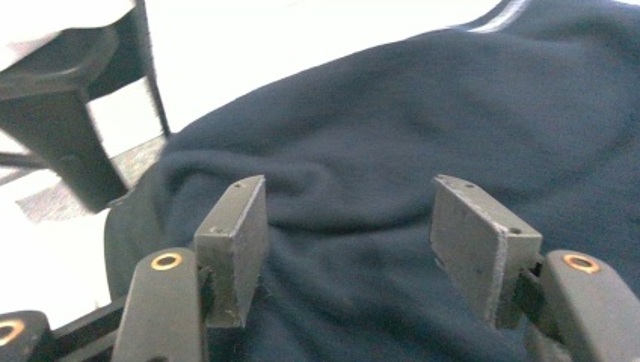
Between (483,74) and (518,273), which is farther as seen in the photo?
(483,74)

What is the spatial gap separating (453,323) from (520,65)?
171 mm

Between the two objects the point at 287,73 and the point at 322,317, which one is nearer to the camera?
the point at 322,317

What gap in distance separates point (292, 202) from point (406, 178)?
6.7cm

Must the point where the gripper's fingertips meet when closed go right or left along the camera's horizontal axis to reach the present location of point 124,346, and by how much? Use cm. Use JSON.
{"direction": "left", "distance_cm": 3.7}

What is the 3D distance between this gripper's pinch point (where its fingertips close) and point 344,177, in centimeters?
8.1

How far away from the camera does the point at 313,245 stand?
175 millimetres

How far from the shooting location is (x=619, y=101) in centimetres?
19.5

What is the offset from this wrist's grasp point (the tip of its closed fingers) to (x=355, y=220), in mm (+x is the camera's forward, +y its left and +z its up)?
(64, -11, -13)

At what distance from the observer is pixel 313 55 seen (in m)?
0.270

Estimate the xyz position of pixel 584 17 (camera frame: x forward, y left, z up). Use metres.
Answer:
(0.224, -0.184, 0.113)

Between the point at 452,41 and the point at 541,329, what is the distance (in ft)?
0.659

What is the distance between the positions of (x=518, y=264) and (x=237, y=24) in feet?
1.026

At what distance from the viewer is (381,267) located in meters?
0.164

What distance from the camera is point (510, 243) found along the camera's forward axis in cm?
7.0

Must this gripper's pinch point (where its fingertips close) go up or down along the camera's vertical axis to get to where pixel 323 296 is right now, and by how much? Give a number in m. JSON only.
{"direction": "down", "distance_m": 0.047}

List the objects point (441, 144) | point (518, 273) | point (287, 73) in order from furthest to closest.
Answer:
point (287, 73)
point (441, 144)
point (518, 273)

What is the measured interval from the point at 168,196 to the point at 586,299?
197 mm

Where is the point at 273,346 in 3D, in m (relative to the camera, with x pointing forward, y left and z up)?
(0.152, 0.021, -0.077)

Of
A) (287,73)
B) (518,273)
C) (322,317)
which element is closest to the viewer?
(518,273)

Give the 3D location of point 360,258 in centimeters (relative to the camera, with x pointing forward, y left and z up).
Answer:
(16.8, -2.1, -4.0)

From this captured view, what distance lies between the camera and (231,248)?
0.072m

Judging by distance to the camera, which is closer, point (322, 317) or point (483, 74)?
point (322, 317)

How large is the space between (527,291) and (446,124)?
0.487 ft

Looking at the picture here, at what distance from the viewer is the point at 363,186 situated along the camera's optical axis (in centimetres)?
18.8

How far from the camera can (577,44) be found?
220 mm

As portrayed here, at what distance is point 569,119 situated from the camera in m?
0.193
